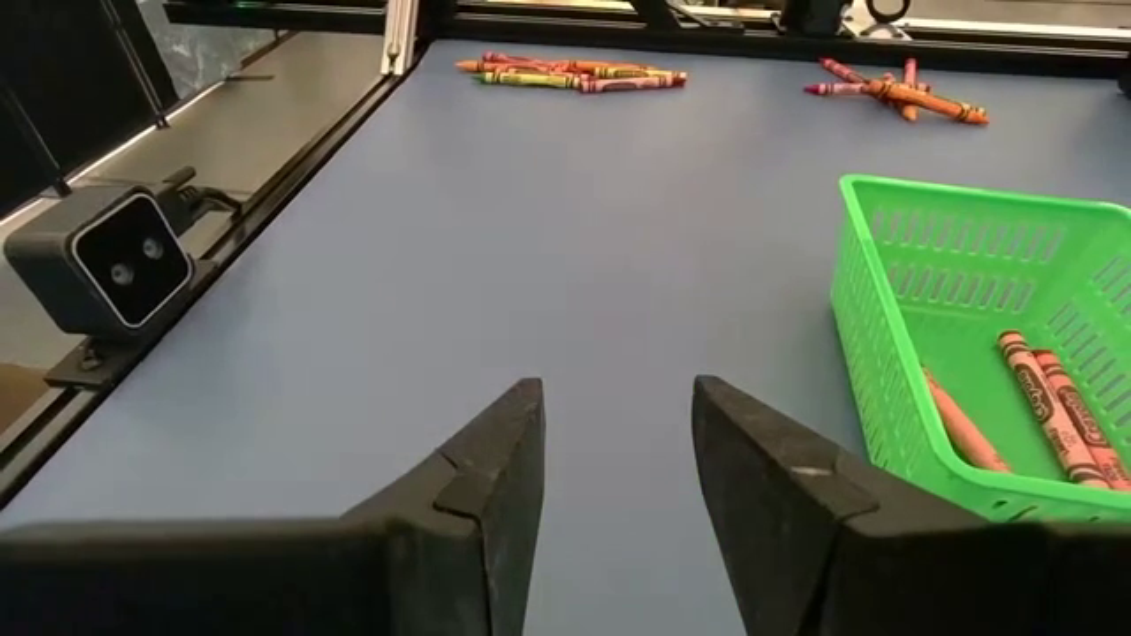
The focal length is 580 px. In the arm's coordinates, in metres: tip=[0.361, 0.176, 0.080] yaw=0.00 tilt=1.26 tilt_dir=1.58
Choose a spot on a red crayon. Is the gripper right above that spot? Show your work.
Red crayon: at (964, 433)
Going straight down, the gripper lands at: (601, 614)
Gap right in the image ≈ 0.130 m
Gap up in the image ≈ 0.058 m
Image right, in the arm's axes = (cos(yaw), sin(yaw)) = (cos(0.00), sin(0.00)) = (1.000, 0.000)
Image up, in the arm's axes = (-sin(yaw), cos(yaw)) = (0.000, 1.000)
Move = gap right * image right + gap up * image up = 0.130 * (1.000, 0.000) + 0.058 * (0.000, 1.000) = (0.130, 0.058) m
New position = tip + move = (0.361, 0.176) + (0.130, 0.058) = (0.491, 0.234) m
Length of the move = sqrt(0.130^2 + 0.058^2) = 0.142 m
Lined up (within 0.02 m)? 0.142 >= 0.02, so no
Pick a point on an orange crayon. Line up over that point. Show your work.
Orange crayon: at (1073, 456)
Going straight down, the gripper lands at: (601, 614)
Gap right in the image ≈ 0.162 m
Gap up in the image ≈ 0.048 m
Image right, in the arm's axes = (cos(yaw), sin(yaw)) = (cos(0.00), sin(0.00)) = (1.000, 0.000)
Image up, in the arm's axes = (-sin(yaw), cos(yaw)) = (0.000, 1.000)
Move = gap right * image right + gap up * image up = 0.162 * (1.000, 0.000) + 0.048 * (0.000, 1.000) = (0.162, 0.048) m
New position = tip + move = (0.361, 0.176) + (0.162, 0.048) = (0.523, 0.224) m
Length of the move = sqrt(0.162^2 + 0.048^2) = 0.169 m
Lined up before the move (within 0.02 m)? 0.169 >= 0.02, so no
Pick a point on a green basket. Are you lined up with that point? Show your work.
Green basket: at (967, 264)
Going straight down, the gripper lands at: (601, 614)
Gap right in the image ≈ 0.165 m
Gap up in the image ≈ 0.135 m
Image right, in the arm's axes = (cos(yaw), sin(yaw)) = (cos(0.00), sin(0.00)) = (1.000, 0.000)
Image up, in the arm's axes = (-sin(yaw), cos(yaw)) = (0.000, 1.000)
Move = gap right * image right + gap up * image up = 0.165 * (1.000, 0.000) + 0.135 * (0.000, 1.000) = (0.165, 0.135) m
New position = tip + move = (0.361, 0.176) + (0.165, 0.135) = (0.526, 0.311) m
Length of the move = sqrt(0.165^2 + 0.135^2) = 0.213 m
Lined up (within 0.02 m)? 0.213 >= 0.02, so no
